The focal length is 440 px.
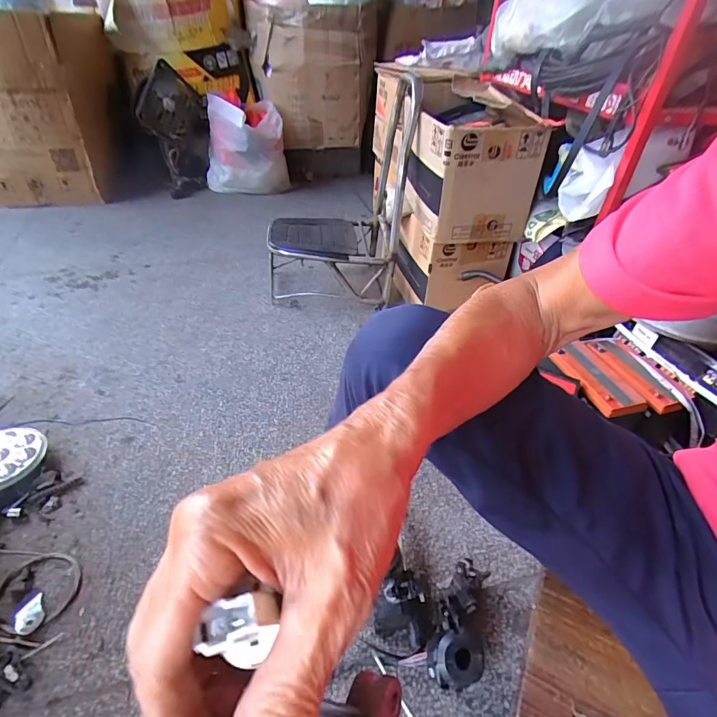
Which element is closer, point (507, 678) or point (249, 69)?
point (507, 678)

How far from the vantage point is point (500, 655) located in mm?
566

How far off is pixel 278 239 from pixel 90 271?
1.904 ft

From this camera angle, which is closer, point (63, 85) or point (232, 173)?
point (63, 85)

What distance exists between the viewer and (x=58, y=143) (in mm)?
1387

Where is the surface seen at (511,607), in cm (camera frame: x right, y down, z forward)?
(21.2, 34.6, 61.1)

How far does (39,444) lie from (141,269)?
663 mm

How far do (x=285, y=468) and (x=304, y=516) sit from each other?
2.1cm

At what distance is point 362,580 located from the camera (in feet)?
0.467

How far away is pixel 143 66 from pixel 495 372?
157.2cm

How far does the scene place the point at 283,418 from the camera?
0.867 m

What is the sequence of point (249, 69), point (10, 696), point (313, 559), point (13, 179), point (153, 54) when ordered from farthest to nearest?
point (249, 69) → point (13, 179) → point (153, 54) → point (10, 696) → point (313, 559)

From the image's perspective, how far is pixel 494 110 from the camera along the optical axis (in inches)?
34.36

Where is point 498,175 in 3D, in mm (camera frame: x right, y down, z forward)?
(275, -360, 864)

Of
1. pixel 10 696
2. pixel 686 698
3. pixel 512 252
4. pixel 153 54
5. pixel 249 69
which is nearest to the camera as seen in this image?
pixel 686 698

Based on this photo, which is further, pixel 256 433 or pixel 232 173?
pixel 232 173

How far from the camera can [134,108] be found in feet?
4.925

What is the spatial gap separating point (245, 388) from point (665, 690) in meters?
0.787

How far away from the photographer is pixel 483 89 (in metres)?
1.004

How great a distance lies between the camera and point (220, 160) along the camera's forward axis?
155.8 cm

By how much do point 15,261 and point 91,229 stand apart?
0.244m

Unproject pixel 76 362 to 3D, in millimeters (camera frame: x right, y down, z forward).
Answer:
(-612, 10, 954)

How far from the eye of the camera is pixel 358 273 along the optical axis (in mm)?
1297
